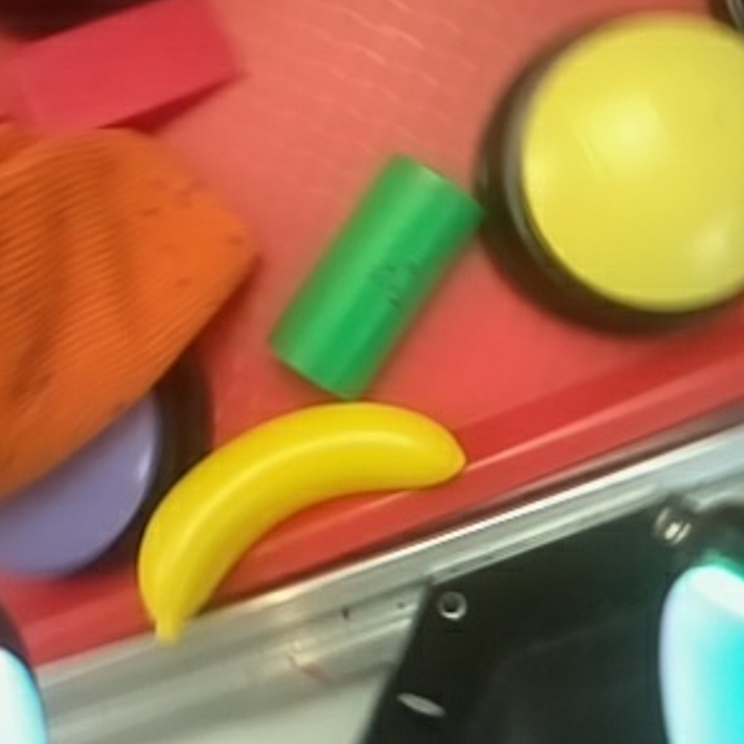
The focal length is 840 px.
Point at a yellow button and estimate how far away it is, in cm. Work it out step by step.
Position in the image: (664, 140)
Endpoints: (664, 16), (664, 312)
Size in the image = 312 - 16 = 296 px
Physical size ~ 7.1 cm
Depth = focal length * physical size / size in the image = 840 * 7.1 / 296 = 20.1 cm
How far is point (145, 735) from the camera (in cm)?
23.2
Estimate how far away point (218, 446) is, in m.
0.235
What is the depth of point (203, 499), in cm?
20.6
